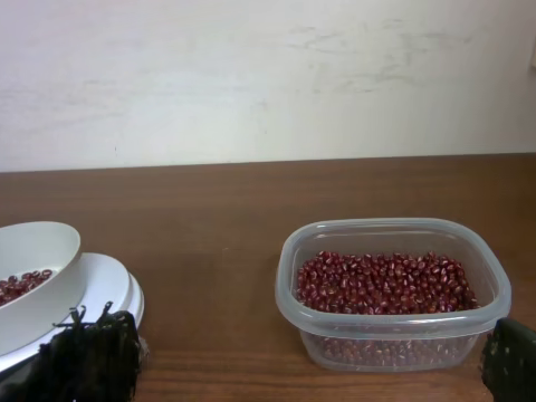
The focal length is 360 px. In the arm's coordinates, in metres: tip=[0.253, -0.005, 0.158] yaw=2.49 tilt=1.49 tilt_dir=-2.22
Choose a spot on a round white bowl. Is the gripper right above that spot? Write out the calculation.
Round white bowl: at (36, 246)
Spot straight below the gripper: below the picture
Offset right in the picture: about -0.255 m
Offset up in the picture: about 0.191 m
Picture right, in the arm's axes = (cos(yaw), sin(yaw)) = (cos(2.49), sin(2.49)) = (-0.795, 0.606)
Picture up, in the arm's axes = (-sin(yaw), cos(yaw)) = (-0.606, -0.795)
Move = offset right * picture right + offset up * picture up = -0.255 * (-0.795, 0.606) + 0.191 * (-0.606, -0.795) = (0.087, -0.306) m
Goal = tip + move = (0.253, -0.005) + (0.087, -0.306) = (0.340, -0.311) m
Distance to move = sqrt(0.087^2 + (-0.306)^2) = 0.318 m
Lined up (within 0.02 m)? 0.318 >= 0.02, so no
